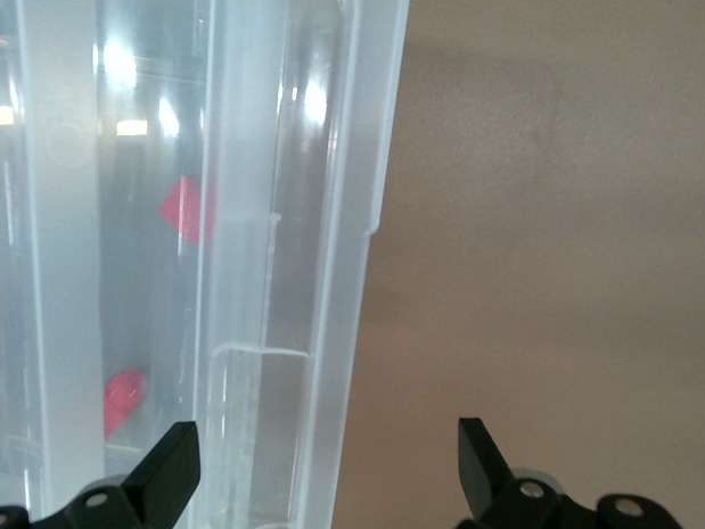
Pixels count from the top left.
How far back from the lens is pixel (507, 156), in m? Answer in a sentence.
Pixel (507, 156) has a depth from the camera of 0.314 m.

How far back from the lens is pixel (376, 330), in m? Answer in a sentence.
Pixel (376, 330) has a depth from the camera of 0.350 m.

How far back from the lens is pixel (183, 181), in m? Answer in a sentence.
Pixel (183, 181) has a depth from the camera of 0.225 m.

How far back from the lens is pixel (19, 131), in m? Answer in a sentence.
Pixel (19, 131) has a depth from the camera of 0.196 m.

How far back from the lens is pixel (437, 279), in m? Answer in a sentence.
Pixel (437, 279) has a depth from the camera of 0.338 m.

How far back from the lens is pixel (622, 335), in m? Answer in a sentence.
Pixel (622, 335) has a depth from the camera of 0.342 m.

